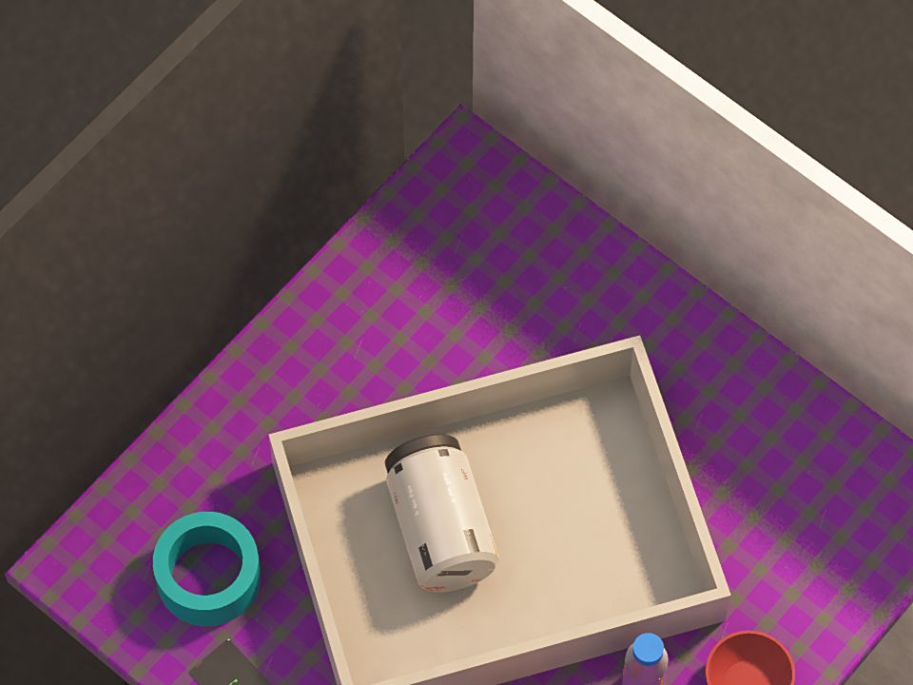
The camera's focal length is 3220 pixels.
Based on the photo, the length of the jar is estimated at 0.16 m.
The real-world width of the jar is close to 0.09 m.
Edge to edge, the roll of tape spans 0.10 m.
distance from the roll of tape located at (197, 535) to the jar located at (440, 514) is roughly 0.26 m
